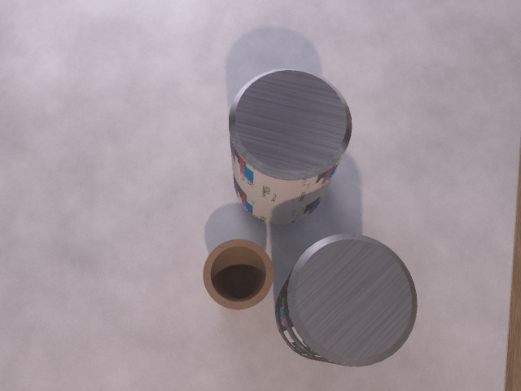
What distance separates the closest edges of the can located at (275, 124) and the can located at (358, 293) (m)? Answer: 0.038 meters
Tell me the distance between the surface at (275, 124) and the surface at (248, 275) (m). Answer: 0.131 meters
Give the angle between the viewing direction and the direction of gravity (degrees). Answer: 18 degrees
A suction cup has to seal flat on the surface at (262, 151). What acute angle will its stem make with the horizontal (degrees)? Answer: 90 degrees
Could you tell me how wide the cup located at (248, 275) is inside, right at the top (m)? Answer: 0.037 meters
